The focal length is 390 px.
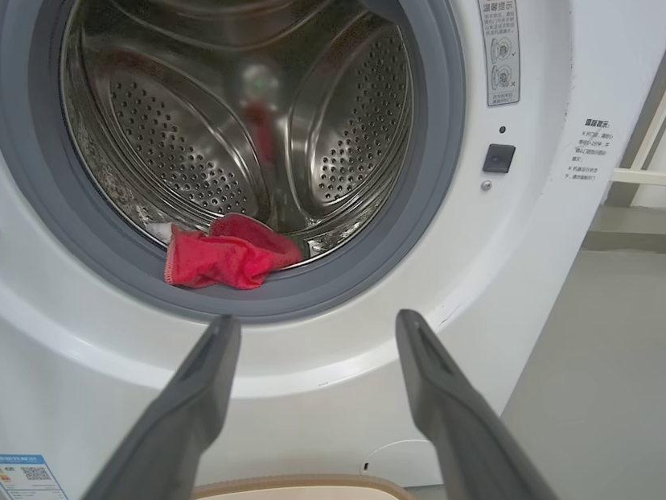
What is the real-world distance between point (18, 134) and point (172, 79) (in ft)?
1.201

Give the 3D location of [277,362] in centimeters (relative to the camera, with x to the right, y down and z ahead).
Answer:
(-5.5, 11.4, 38.7)

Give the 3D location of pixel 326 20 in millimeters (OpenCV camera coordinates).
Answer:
(-8, -312, 560)

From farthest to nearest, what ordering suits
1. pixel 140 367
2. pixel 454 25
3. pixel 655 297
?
1. pixel 655 297
2. pixel 140 367
3. pixel 454 25

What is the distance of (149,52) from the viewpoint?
57.0cm

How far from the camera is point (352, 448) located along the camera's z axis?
0.444m

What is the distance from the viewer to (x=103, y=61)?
1.870ft

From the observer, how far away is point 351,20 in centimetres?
56.3

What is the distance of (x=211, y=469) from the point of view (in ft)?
1.414

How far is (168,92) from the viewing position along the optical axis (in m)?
0.599

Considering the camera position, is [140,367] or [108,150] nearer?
[140,367]

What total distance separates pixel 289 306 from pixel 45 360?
220 mm

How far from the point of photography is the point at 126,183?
0.625 meters

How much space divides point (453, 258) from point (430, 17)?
0.617 ft

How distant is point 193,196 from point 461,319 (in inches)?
19.71

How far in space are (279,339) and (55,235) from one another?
8.04 inches

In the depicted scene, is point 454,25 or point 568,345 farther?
point 568,345

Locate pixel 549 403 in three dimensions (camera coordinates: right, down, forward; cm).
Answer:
(39.8, 28.2, 69.4)

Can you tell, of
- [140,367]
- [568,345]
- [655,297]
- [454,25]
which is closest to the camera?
[454,25]

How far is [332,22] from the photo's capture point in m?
0.563

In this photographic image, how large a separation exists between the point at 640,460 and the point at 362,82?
2.459 ft

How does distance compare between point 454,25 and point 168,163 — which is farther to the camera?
point 168,163

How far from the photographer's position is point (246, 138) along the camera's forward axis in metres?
0.638
